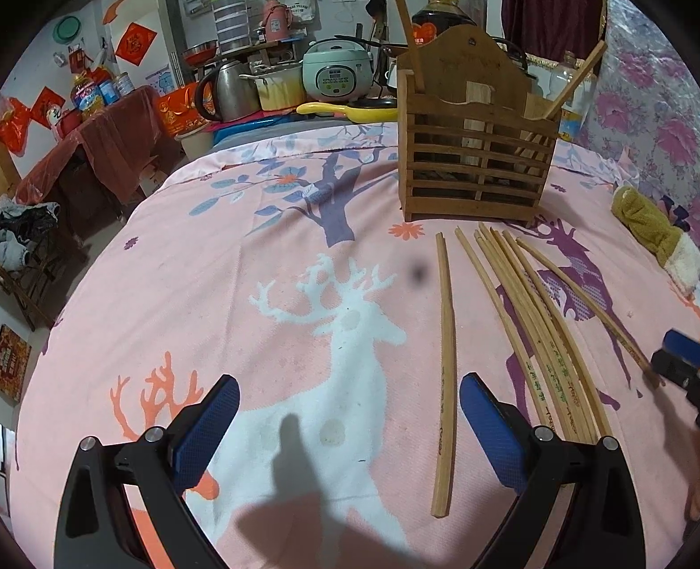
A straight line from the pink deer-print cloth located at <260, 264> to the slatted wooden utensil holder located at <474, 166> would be 198 millimeters long.
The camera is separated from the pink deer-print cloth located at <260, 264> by 210 millimeters.
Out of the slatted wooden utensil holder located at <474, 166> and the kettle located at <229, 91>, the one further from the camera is the kettle.
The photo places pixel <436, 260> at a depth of 204 millimeters.
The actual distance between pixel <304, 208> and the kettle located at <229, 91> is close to 764 millimeters.
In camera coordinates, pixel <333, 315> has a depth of 173 millimeters.
